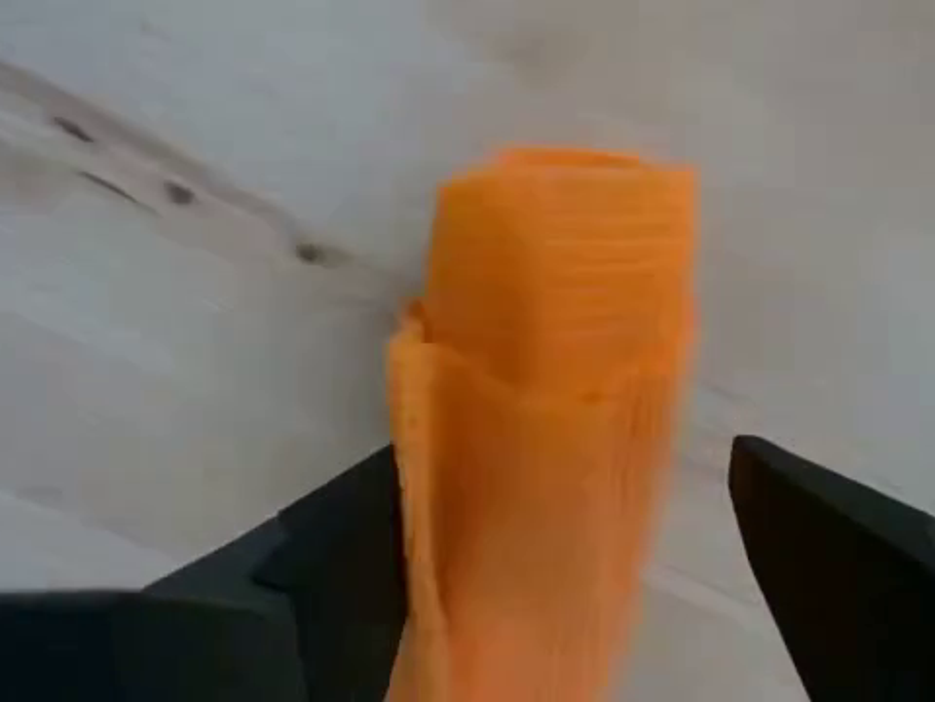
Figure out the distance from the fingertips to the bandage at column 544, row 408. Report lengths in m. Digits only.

0.022

